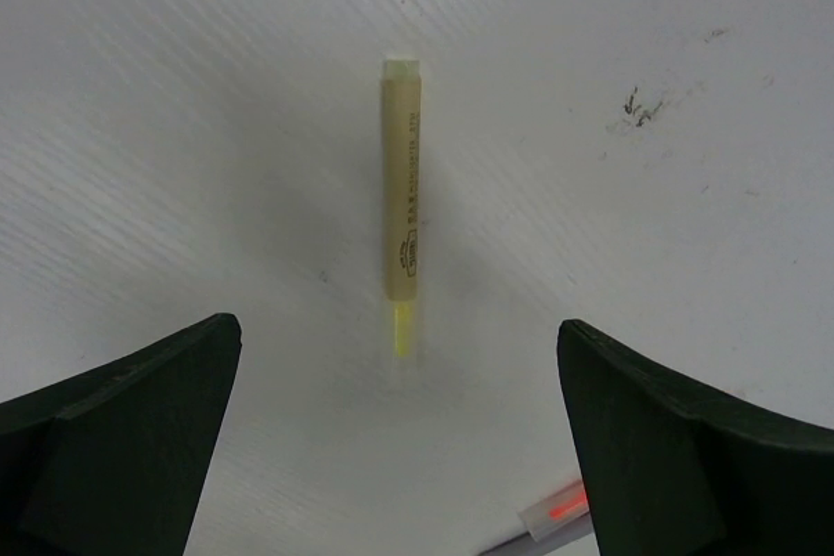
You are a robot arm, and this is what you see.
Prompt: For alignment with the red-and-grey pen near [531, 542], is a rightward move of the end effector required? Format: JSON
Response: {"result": true}

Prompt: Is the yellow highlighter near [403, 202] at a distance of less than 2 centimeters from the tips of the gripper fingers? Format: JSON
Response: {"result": false}

